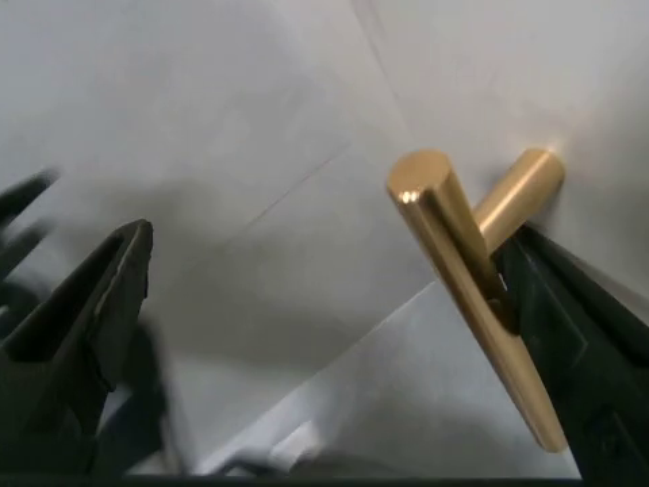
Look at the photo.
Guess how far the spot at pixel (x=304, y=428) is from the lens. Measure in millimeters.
878 mm, roughly.
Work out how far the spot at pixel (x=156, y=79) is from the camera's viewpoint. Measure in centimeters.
52.4 cm.
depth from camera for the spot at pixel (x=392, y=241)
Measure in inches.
Looks like 31.3 in.
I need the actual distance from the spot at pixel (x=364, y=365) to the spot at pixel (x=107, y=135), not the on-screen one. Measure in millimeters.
The distance is about 614 mm.
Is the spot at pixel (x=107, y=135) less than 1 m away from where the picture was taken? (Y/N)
Y
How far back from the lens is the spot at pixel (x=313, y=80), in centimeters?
About 58.7 cm from the camera.
